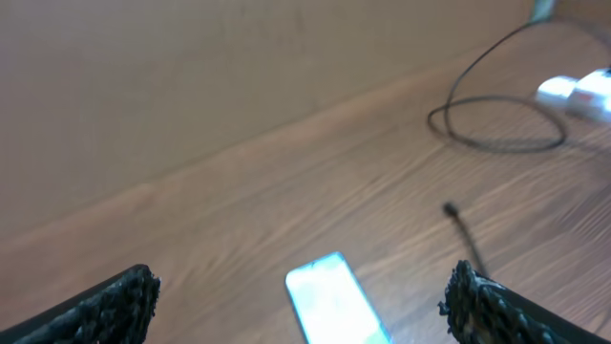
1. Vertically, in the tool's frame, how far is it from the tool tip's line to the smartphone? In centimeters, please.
21.0 down
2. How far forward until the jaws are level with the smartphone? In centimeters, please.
16.1
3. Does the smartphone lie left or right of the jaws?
right
